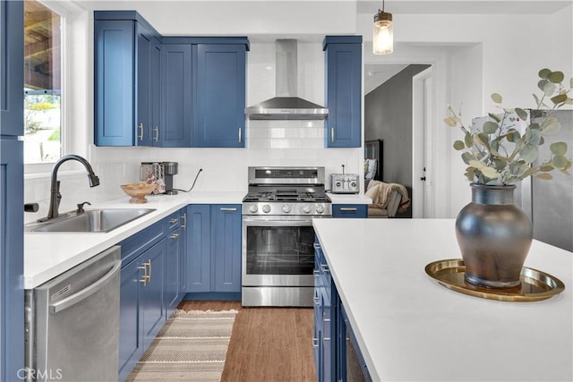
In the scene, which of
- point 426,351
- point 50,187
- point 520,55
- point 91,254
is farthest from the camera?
point 520,55

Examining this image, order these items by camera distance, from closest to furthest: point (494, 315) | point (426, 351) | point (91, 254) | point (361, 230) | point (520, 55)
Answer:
point (426, 351) < point (494, 315) < point (91, 254) < point (361, 230) < point (520, 55)

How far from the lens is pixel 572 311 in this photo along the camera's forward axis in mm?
933

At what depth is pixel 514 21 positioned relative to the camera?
4266 mm

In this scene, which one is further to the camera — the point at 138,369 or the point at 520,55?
the point at 520,55

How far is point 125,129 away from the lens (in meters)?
3.20

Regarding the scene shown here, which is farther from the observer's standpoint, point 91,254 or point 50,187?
point 50,187

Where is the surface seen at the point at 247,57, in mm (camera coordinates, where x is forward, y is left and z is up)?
(4148, 378, 1294)

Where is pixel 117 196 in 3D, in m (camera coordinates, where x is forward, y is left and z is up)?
(3.58, 1.41, -0.04)

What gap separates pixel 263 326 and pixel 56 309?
198 centimetres

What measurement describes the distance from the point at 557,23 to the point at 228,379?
4.34 m

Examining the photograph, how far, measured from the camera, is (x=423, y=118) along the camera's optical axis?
19.5 feet

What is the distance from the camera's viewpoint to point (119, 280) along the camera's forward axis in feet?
6.57

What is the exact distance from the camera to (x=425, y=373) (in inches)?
26.1

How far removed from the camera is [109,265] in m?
1.87

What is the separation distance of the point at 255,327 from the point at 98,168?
1.69 metres

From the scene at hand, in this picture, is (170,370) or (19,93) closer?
(19,93)

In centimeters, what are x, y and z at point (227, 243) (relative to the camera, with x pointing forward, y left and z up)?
(364, 50, -45)

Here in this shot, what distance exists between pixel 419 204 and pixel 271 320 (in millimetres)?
3429

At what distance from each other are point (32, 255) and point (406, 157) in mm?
5768

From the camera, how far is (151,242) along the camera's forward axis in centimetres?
259

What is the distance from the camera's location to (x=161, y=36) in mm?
3875

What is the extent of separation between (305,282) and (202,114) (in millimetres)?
1781
